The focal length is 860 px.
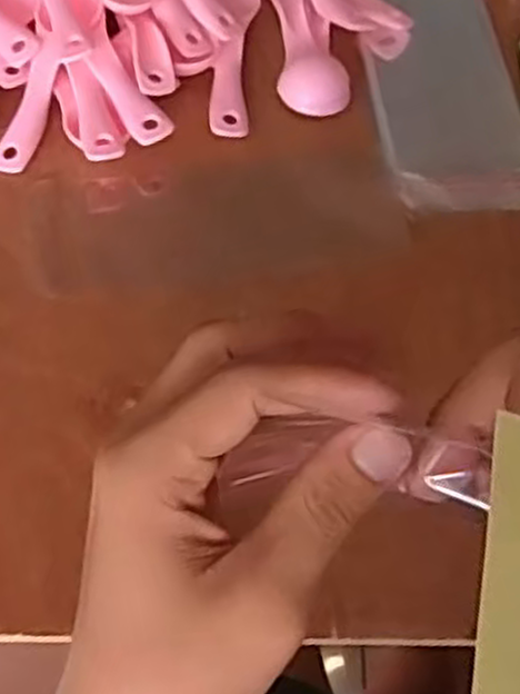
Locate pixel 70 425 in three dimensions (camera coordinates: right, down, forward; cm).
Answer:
(-8.1, 3.3, 35.9)

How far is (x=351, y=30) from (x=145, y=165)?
5.78 inches

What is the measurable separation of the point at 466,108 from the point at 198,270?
0.177 metres

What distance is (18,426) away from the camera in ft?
1.165

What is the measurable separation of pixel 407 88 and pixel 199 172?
5.06 inches

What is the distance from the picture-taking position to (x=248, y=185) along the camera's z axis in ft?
1.408

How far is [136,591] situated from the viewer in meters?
0.220

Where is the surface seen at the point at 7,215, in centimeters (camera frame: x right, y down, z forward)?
(-12.4, -6.4, 40.8)

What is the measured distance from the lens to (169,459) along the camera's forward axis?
22.2 centimetres

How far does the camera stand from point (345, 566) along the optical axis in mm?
340

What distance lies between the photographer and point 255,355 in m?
0.252

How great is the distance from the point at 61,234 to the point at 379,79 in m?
0.198

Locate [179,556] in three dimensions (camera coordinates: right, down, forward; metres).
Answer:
(-0.021, 0.053, 0.221)

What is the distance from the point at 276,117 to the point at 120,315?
146 millimetres

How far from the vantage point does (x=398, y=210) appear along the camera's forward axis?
430 millimetres

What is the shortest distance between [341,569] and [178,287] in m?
0.141

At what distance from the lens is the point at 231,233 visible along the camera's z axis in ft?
1.353

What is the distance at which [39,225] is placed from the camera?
40.6 centimetres
